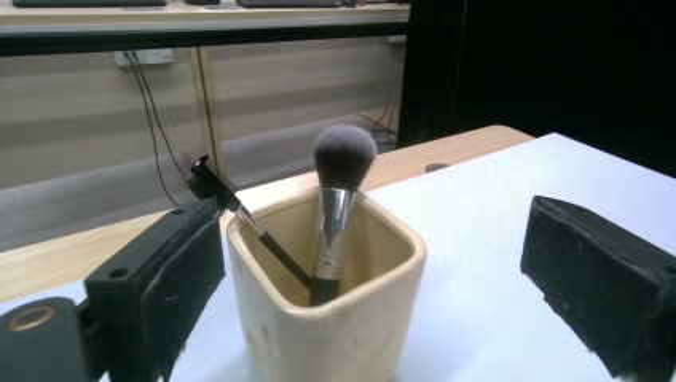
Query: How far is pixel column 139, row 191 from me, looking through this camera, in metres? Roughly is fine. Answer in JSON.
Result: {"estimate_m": 1.35}
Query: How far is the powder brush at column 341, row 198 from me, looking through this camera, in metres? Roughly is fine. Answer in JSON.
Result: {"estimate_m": 0.19}
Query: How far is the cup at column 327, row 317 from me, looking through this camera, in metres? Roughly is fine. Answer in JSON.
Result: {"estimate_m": 0.14}
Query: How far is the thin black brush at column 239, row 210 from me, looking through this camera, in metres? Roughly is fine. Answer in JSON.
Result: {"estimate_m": 0.18}
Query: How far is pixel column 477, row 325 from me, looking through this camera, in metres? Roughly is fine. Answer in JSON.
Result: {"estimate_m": 0.26}
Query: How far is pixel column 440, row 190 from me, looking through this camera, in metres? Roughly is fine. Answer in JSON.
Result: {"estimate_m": 0.42}
